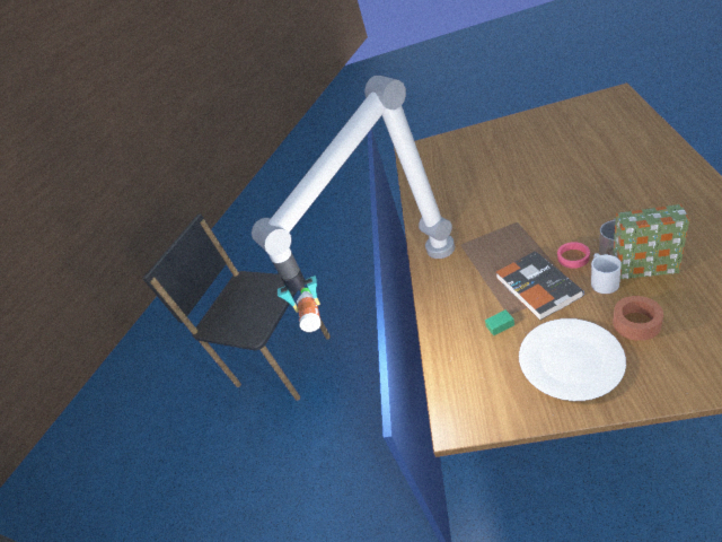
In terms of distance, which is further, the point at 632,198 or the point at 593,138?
the point at 593,138

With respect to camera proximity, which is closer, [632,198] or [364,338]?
[632,198]

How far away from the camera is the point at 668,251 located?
1349 millimetres

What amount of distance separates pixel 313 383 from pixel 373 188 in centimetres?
110.0

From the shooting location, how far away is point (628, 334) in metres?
1.291

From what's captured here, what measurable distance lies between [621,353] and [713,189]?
742 mm

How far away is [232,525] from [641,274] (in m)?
1.845

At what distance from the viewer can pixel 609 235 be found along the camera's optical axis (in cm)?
153.4

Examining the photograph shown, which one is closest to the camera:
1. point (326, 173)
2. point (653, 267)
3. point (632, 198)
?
point (326, 173)

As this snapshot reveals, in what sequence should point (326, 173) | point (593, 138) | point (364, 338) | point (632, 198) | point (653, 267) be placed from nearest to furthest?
point (326, 173), point (653, 267), point (632, 198), point (593, 138), point (364, 338)

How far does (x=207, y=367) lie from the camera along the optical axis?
2789 mm

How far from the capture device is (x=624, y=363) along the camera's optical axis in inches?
48.84

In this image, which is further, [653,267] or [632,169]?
[632,169]

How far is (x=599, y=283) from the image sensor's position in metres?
1.407

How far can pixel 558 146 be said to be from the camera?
1.984 metres

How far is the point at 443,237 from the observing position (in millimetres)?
1670

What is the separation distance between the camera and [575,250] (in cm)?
157.1

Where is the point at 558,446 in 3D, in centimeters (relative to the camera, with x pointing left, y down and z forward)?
(-77.5, 68.7, 192.7)

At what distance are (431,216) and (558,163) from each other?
65.7 cm

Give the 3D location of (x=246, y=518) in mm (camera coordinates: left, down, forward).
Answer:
(486, 1051, 2088)

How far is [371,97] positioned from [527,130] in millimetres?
1089

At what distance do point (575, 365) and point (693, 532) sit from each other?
868 millimetres

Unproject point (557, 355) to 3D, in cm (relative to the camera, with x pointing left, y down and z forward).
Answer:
(-53.0, 22.6, 132.4)
